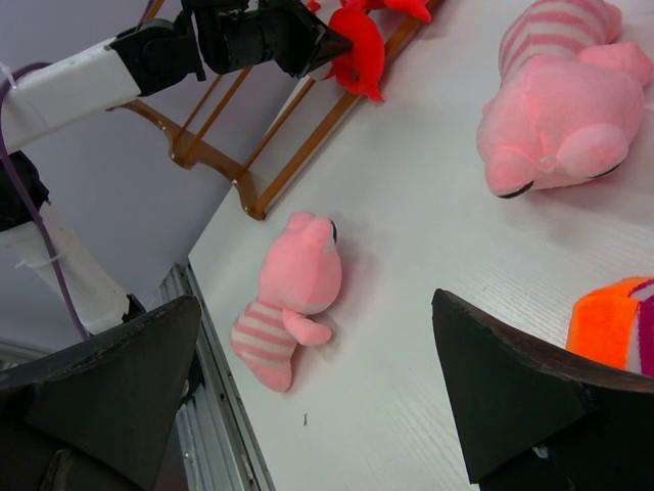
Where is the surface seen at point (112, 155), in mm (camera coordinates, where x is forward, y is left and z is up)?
(787, 424, 182)

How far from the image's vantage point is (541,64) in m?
0.291

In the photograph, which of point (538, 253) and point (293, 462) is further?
point (293, 462)

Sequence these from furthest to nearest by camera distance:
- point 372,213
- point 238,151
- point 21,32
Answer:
point 238,151, point 21,32, point 372,213

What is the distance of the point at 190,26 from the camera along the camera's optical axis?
40.8 cm

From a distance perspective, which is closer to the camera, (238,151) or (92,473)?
(92,473)

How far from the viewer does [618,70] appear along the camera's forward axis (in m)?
0.273

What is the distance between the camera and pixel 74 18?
0.678 metres

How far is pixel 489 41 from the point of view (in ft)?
1.529

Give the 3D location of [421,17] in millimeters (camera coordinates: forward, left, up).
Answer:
(535, -124, 308)

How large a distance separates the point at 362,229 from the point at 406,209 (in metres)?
0.064

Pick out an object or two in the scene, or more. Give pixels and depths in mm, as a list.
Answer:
- mid-table pig (291, 292): 425 mm

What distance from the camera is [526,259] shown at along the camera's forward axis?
1.053 ft

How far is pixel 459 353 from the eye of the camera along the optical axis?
11.7 centimetres

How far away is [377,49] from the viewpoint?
0.536 metres

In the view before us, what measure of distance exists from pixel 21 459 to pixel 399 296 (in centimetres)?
35.9

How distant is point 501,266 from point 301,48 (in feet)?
1.151

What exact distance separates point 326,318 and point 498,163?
25.9cm
